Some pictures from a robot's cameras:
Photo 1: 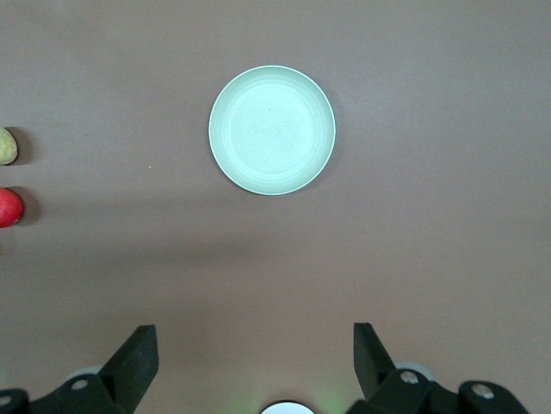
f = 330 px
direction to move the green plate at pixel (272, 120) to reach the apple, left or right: left
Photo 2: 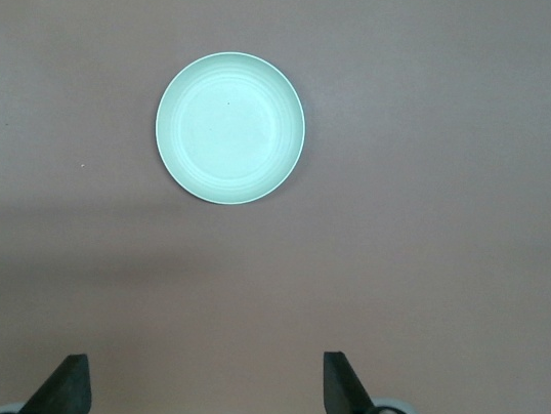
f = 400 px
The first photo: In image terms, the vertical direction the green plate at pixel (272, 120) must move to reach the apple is down.
